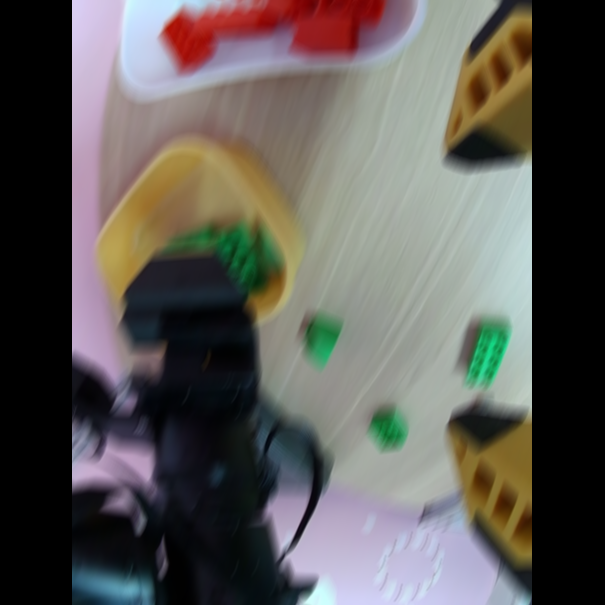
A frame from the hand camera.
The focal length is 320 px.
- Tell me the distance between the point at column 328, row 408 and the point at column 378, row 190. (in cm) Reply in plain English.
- Straight-line distance, the point at column 328, row 408 to the point at column 378, row 190: 28.5 cm.
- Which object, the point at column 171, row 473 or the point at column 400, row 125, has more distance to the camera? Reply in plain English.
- Of the pair the point at column 171, row 473 and the point at column 400, row 125, the one farther out is the point at column 400, row 125.
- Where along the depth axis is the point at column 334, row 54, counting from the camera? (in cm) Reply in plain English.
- Seen from the camera, the point at column 334, row 54 lies at a depth of 17.5 cm.
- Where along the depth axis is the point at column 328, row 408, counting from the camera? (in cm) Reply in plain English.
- The point at column 328, row 408 lies at roughly 40.1 cm from the camera.
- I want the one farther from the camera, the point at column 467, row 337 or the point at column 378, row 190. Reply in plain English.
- When the point at column 467, row 337 and the point at column 378, row 190 are compared by camera distance, the farther is the point at column 467, row 337.
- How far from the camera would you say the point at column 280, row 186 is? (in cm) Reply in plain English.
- The camera is separated from the point at column 280, row 186 by 26.9 cm.
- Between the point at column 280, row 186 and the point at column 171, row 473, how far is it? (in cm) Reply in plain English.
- Measured in 3D, the distance from the point at column 171, row 473 to the point at column 280, row 186 is 23.6 cm.
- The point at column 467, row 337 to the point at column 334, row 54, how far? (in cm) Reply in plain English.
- As the crow flies, the point at column 467, row 337 to the point at column 334, row 54 is 27.5 cm.
